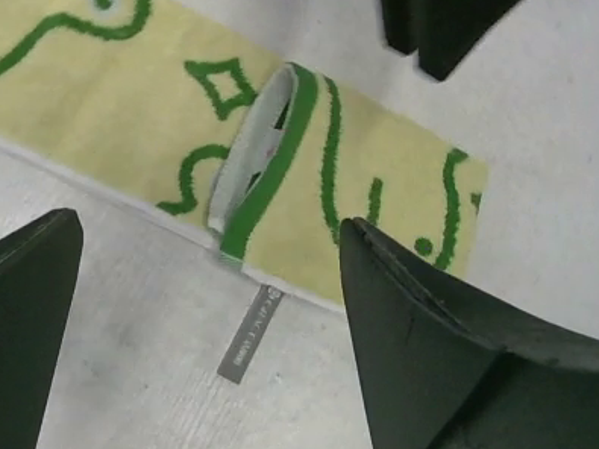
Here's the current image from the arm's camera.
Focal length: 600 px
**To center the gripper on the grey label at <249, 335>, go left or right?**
Right

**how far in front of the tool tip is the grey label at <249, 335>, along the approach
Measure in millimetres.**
49 millimetres

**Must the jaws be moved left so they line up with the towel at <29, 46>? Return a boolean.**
True

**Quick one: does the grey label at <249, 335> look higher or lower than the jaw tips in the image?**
Lower

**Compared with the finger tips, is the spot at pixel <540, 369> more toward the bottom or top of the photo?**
Bottom

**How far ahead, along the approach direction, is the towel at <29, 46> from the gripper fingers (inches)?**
6.5 inches

